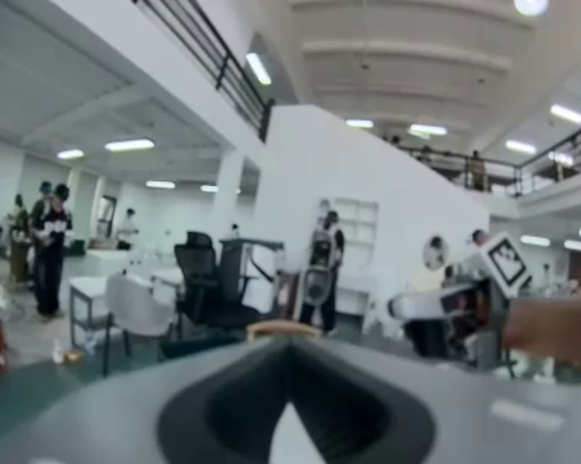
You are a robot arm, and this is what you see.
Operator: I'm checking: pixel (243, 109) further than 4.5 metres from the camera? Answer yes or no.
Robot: no
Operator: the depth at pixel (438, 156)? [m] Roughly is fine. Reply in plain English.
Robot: It's roughly 5.3 metres from the lens.
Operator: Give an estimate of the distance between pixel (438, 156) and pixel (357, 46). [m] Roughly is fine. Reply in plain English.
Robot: My estimate is 3.5 metres.
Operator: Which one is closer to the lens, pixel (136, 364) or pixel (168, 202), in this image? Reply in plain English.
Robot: The closer one is pixel (136, 364).
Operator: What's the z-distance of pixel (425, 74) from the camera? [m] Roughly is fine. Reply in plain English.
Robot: About 5.0 metres.
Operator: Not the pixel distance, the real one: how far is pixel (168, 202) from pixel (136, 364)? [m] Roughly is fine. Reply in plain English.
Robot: About 5.7 metres, straight-line.
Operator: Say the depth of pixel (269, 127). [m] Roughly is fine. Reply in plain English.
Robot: Estimated at 4.1 metres.
